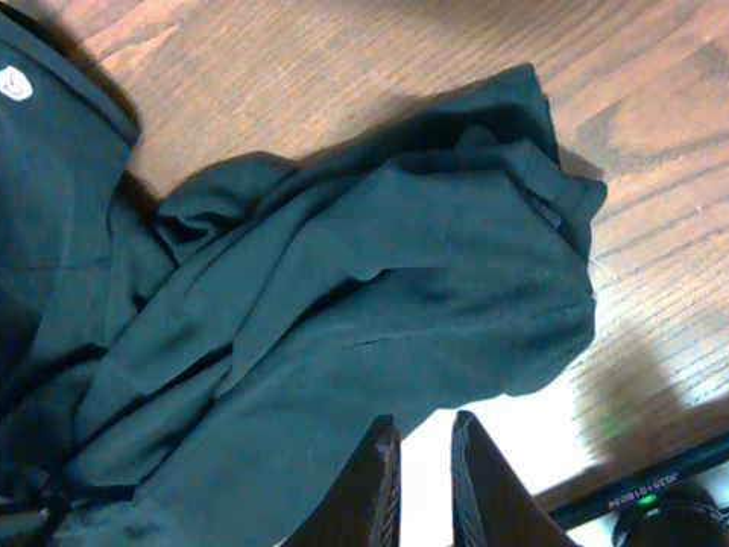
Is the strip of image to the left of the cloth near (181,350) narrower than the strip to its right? Yes.
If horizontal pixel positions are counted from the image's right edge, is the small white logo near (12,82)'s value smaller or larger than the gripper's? Larger.
